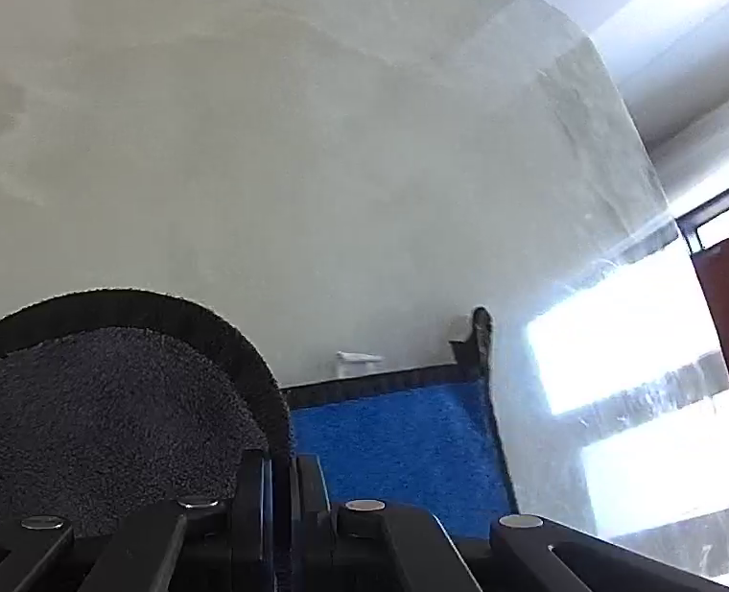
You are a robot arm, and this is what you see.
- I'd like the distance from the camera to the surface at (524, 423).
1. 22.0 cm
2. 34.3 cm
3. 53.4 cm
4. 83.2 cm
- 2
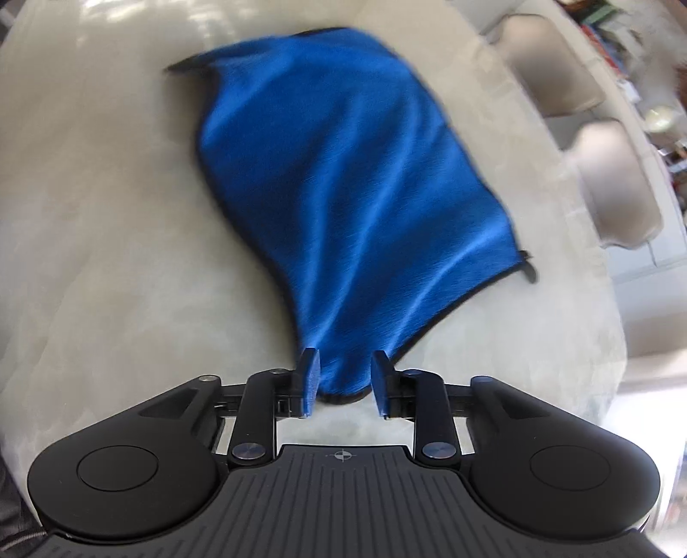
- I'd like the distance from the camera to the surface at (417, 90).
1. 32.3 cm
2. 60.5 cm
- 1
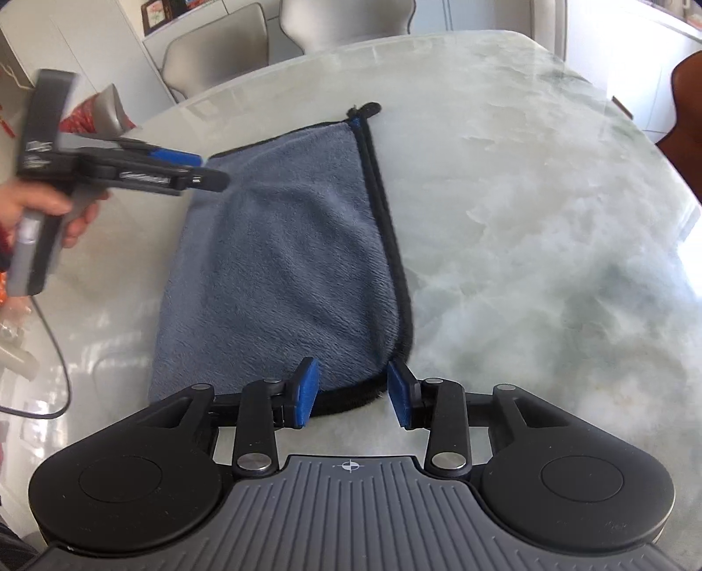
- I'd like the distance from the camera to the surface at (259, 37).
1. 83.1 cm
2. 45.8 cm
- 1
